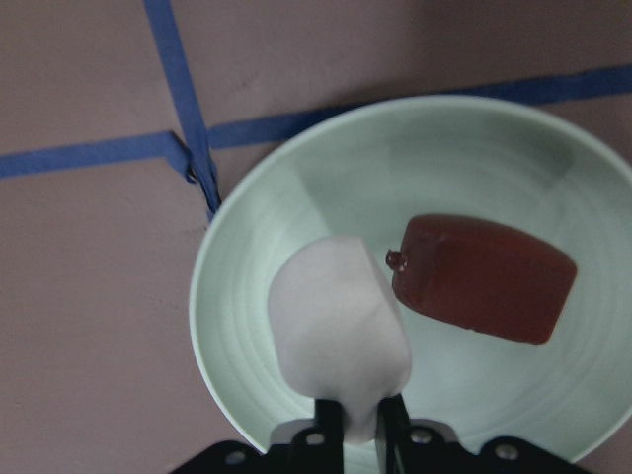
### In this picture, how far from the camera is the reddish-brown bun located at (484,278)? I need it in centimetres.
15.4 centimetres

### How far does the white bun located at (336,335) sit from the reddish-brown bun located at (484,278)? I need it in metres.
0.054 metres

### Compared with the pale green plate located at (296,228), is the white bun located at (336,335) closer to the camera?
yes

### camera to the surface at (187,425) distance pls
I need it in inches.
10.2 inches

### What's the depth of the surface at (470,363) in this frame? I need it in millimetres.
220 millimetres

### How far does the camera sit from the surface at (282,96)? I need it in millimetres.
178 millimetres

